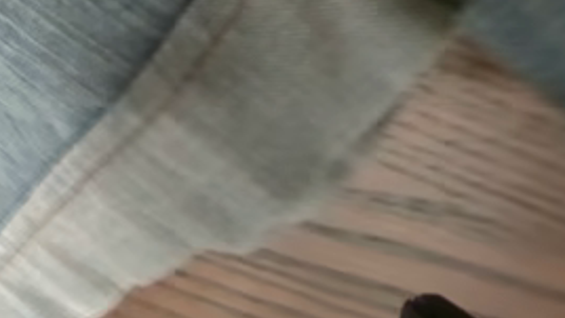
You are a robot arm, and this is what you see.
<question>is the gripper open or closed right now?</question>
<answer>can't tell from this view</answer>
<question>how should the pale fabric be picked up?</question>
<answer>pinch a loose edge gently</answer>
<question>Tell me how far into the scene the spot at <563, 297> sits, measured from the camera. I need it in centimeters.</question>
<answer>14 cm</answer>
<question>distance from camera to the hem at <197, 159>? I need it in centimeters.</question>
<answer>15 cm</answer>
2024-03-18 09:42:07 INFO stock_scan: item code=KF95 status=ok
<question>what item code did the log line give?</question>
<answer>the item code in the log is KF95.</answer>
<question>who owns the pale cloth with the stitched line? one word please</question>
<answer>unknown</answer>
